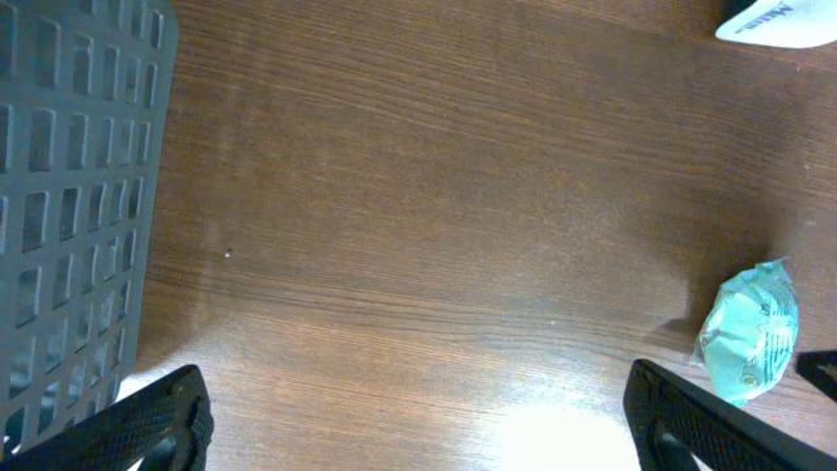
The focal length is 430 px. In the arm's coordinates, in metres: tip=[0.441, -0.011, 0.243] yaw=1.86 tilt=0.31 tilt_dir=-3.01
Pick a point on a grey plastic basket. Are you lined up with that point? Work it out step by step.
Grey plastic basket: pixel (88, 50)
Spot straight below the gripper: (403, 231)
Offset right in the picture ≈ -0.163 m
Offset up in the picture ≈ 0.109 m
Picture right, in the arm's axes = (cos(yaw), sin(yaw)) = (cos(1.86), sin(1.86)) = (-0.285, 0.958)
Picture up, in the arm's axes = (-sin(yaw), cos(yaw)) = (-0.958, -0.285)
Move = offset right * picture right + offset up * picture up = -0.163 * (-0.285, 0.958) + 0.109 * (-0.958, -0.285) = (-0.058, -0.187) m
Goal = tip + move = (0.441, -0.011) + (-0.058, -0.187) = (0.383, -0.198) m
Distance to move = sqrt((-0.058)^2 + (-0.187)^2) = 0.196 m
Lined up (within 0.02 m)? 0.196 >= 0.02, so no
